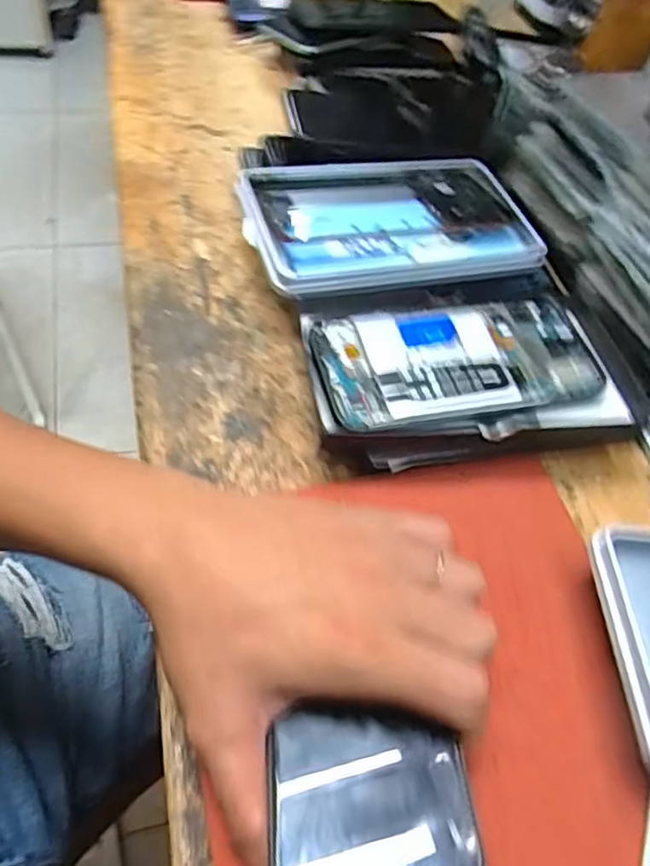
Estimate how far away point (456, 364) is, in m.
0.334
